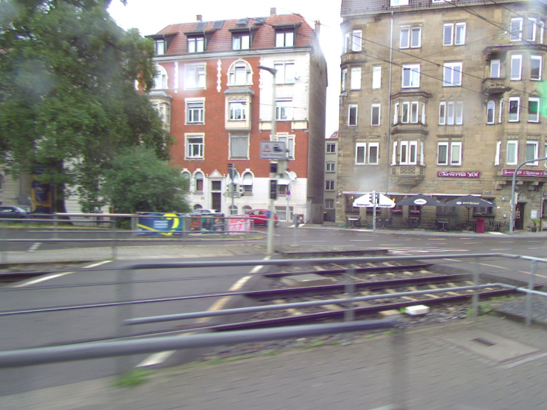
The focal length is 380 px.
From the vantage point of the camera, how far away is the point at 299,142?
3664 cm

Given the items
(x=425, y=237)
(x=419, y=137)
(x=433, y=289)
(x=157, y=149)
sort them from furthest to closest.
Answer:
(x=419, y=137), (x=157, y=149), (x=425, y=237), (x=433, y=289)

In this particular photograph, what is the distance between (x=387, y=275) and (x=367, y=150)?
27.8 meters

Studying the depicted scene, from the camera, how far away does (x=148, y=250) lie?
404 inches

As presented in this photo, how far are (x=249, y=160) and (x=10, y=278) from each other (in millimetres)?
31230

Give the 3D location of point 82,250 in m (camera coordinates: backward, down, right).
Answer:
(-10.02, 1.15, -4.93)

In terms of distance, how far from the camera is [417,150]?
32.9m

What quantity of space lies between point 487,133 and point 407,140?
687cm

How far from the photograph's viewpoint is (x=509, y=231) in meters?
26.1

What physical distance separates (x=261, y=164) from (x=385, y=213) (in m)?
12.9

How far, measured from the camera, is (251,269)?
27.2 ft

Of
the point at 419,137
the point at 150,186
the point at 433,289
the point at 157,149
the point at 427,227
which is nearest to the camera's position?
the point at 433,289

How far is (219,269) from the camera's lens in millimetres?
8148

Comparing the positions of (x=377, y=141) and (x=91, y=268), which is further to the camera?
(x=377, y=141)

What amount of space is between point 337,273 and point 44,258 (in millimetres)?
6623

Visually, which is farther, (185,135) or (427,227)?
(185,135)

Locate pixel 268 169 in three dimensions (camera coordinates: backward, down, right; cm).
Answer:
(-3761, -335, -44)

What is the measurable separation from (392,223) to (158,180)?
22.3 meters

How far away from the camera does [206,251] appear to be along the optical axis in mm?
10460

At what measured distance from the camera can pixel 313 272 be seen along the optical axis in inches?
311

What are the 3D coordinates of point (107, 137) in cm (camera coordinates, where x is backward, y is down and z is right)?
(-1851, -308, -788)

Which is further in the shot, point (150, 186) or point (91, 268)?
point (150, 186)

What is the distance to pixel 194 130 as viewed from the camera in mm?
39615
